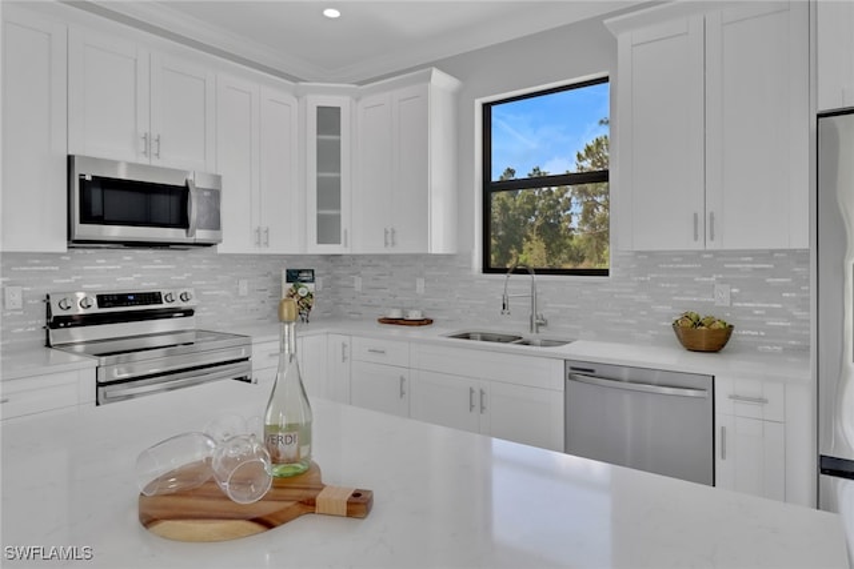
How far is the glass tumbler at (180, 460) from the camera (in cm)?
94.4
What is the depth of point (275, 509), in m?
0.87
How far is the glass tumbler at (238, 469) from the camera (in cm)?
89.1
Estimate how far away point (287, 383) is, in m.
1.00
